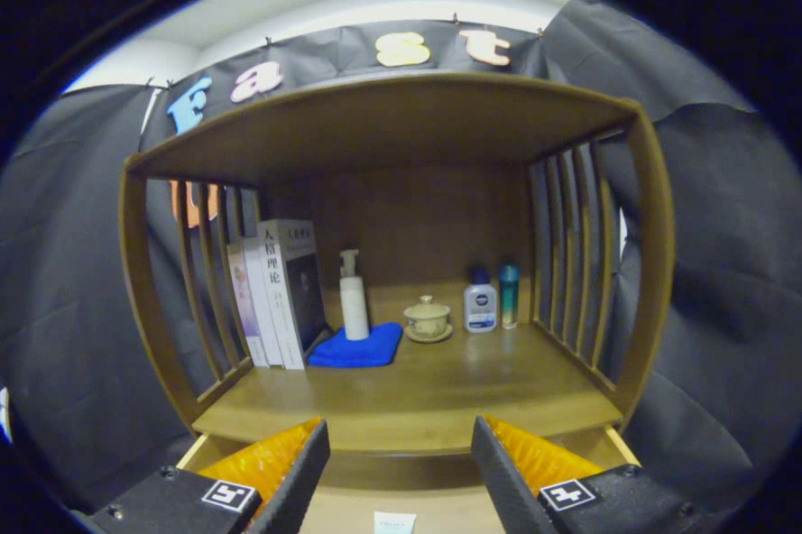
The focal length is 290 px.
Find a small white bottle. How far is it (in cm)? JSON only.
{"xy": [479, 298], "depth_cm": 50.7}
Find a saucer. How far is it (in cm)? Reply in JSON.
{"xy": [419, 338], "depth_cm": 50.6}
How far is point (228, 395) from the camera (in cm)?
34.8
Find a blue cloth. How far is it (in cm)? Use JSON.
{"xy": [343, 352], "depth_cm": 44.9}
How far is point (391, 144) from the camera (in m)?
0.337
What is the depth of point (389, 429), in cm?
28.2
